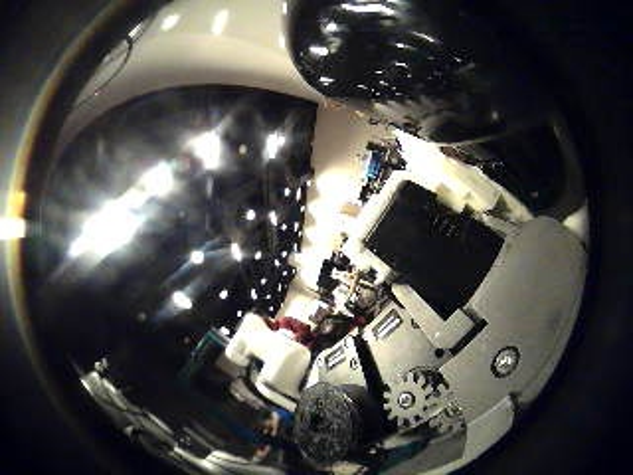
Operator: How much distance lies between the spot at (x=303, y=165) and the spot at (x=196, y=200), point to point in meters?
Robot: 4.15 meters
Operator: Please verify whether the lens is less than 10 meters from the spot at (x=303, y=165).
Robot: yes
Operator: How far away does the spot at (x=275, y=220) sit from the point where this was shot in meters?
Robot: 5.46 meters
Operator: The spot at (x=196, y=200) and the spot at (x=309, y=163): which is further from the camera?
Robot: the spot at (x=309, y=163)
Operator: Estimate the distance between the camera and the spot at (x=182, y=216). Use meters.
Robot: 2.54 meters
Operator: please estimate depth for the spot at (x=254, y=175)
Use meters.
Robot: 3.91 meters
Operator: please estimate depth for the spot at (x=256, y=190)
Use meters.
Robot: 4.23 meters
